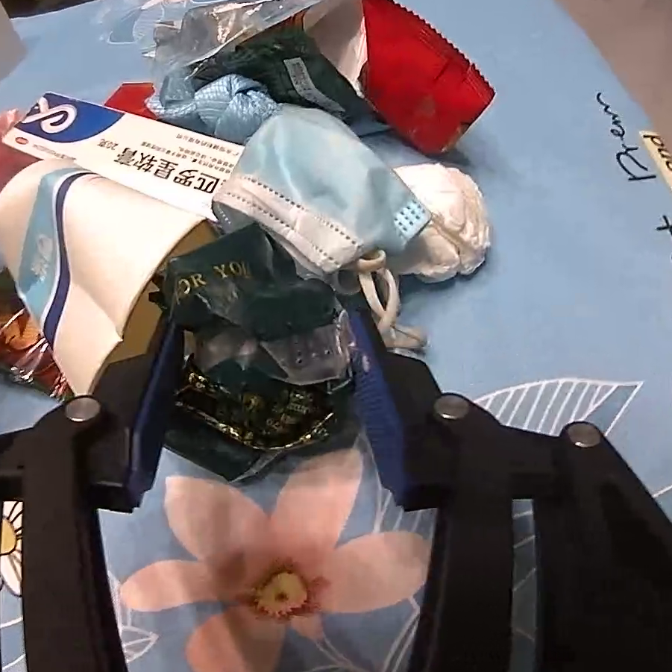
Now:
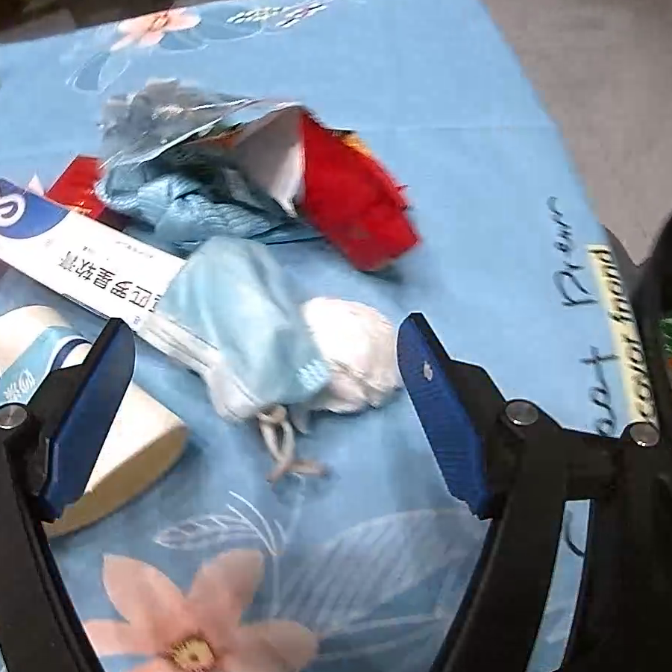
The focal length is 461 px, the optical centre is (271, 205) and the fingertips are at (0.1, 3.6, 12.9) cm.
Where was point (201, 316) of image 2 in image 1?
[282, 173]
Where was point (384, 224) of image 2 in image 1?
[455, 89]
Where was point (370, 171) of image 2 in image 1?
[436, 40]
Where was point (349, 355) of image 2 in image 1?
[441, 204]
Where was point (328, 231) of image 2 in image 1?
[393, 117]
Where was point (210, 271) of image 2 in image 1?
[289, 125]
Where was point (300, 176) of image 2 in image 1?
[365, 58]
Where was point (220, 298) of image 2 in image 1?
[304, 147]
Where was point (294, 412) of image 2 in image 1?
[390, 266]
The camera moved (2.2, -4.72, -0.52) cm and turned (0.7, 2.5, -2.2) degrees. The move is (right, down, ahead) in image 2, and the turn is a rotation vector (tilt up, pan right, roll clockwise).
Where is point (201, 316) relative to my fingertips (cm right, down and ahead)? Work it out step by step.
Same point in image 1: (282, 173)
Lens distortion: small
Corrected for the turn = (282, 173) rotated by (-0.7, -2.5, 2.2) degrees = (263, 179)
Disparity in y = 179 − 316 = -137 px
Pixels from centre = 179 − 205 = -26 px
Depth = (focal length × move down − pixels from centre × move ahead) ÷ disparity = (461 × (-4.72) − (-26) × (-0.52)) ÷ (-137) = (-2175.92 − 13.52) ÷ (-137) = -2189.44 ÷ (-137) = 16.0 cm
Right of the camera ≈ -2.5 cm
Down from the camera ≈ 4.0 cm
Offset = (right, down, depth) − fingertips = (-2.5, 4.0, 16.0) − (0.1, 3.6, 12.9) = (-2.6, 0.4, 3.1) cm
Between the fingers? no
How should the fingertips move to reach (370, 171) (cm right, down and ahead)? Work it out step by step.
Same point in image 1: (436, 40)
Lens distortion: too large to triangulate
Depth ≈ 17.0 cm
Right of the camera = (x − centre x) × depth ÷ focal length = (370 − 271) × 17.0 ÷ 461 = 3.7 cm
Down from the camera = (y − centre y) × depth ÷ focal length = (171 − 205) × 17.0 ÷ 461 = -1.3 cm
Offset = (right, down, depth) − fingertips = (3.7, -1.3, 17.0) − (0.1, 3.6, 12.9) = (3.6, -4.9, 4.1) cm
Between the fingers? no
